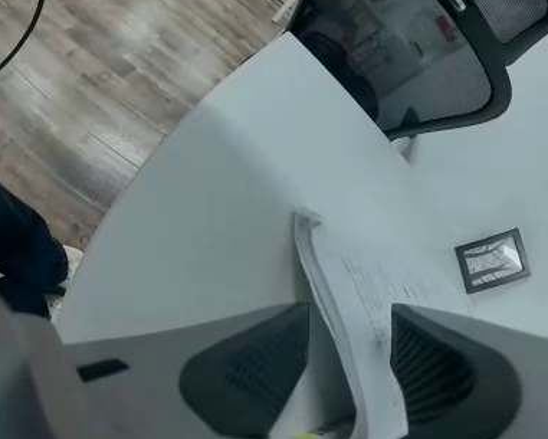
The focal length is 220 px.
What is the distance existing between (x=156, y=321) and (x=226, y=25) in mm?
1855

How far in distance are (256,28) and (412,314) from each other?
6.905 feet

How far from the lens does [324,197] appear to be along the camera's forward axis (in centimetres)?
18.0

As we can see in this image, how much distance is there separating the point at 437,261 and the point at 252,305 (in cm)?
33.7

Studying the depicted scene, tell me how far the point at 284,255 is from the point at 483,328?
0.115 m

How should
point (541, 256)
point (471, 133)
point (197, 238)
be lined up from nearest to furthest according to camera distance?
point (197, 238), point (541, 256), point (471, 133)

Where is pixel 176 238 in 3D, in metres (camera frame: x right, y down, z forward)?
(-0.050, 0.010, 0.113)

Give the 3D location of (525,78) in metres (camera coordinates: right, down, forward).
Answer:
(0.867, -0.510, 0.334)

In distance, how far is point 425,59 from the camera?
0.925 feet

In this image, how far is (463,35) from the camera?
19.0cm

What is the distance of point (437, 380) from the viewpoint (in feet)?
0.187

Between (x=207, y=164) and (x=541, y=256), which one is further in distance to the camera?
(x=541, y=256)

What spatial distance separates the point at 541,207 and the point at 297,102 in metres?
0.598

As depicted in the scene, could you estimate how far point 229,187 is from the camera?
0.447 feet

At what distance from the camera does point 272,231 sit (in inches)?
5.68

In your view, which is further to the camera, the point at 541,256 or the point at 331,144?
the point at 541,256

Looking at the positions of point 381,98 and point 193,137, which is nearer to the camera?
point 193,137

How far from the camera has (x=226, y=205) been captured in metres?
0.132

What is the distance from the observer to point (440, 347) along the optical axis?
2.24 inches

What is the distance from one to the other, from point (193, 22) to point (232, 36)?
0.942 ft

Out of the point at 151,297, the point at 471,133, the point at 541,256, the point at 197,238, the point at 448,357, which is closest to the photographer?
the point at 448,357

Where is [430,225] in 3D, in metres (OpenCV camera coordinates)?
(0.282, 0.017, 0.329)

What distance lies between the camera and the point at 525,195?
30.0 centimetres
